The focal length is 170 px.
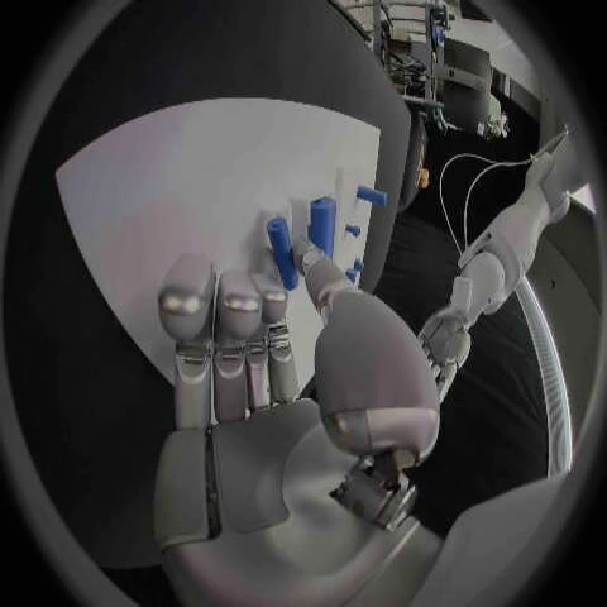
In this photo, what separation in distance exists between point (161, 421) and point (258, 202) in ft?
0.545

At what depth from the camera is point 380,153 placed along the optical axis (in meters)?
0.255

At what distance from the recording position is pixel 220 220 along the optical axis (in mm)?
97

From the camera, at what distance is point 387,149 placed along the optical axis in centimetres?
28.5

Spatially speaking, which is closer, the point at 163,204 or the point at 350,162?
the point at 163,204

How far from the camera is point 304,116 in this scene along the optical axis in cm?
10.8

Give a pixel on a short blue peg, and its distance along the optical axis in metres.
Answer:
(282, 252), 0.127 metres

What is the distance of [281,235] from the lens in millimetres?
116

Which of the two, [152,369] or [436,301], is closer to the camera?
[152,369]

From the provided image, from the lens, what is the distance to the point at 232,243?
0.109 m

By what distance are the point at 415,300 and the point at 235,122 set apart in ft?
4.675

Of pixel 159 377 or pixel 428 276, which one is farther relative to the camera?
pixel 428 276

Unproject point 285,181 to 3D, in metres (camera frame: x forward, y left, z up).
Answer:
(0.122, 0.010, 0.078)

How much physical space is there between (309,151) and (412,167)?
1511mm

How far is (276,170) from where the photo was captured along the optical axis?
0.112 metres

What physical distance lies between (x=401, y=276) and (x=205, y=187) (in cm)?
155.6

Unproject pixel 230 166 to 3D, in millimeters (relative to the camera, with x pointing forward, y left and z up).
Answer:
(86, 41, 67)

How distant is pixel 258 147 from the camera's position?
94 mm
